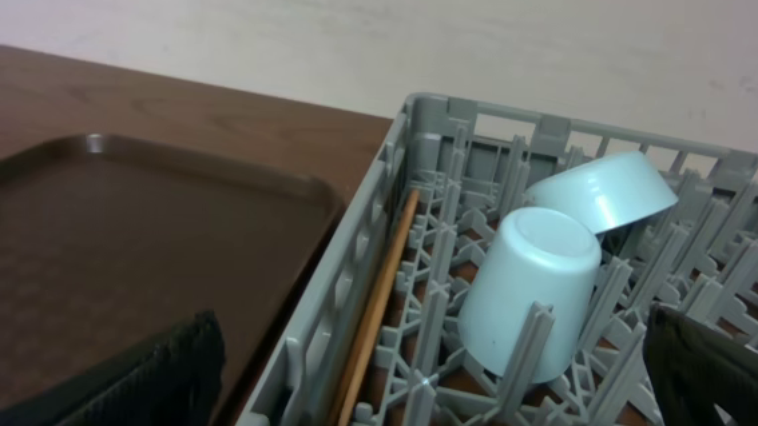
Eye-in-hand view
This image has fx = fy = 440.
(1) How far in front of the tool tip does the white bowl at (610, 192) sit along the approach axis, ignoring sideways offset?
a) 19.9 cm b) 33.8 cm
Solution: a
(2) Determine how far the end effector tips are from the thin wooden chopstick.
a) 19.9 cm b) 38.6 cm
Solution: a
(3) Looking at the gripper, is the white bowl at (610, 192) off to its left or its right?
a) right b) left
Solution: a
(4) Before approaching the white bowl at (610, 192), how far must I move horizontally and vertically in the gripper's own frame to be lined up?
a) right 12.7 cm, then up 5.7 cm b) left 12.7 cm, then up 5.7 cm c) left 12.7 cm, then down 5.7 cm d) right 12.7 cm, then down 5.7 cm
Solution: d
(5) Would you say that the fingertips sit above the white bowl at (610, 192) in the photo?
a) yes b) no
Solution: b
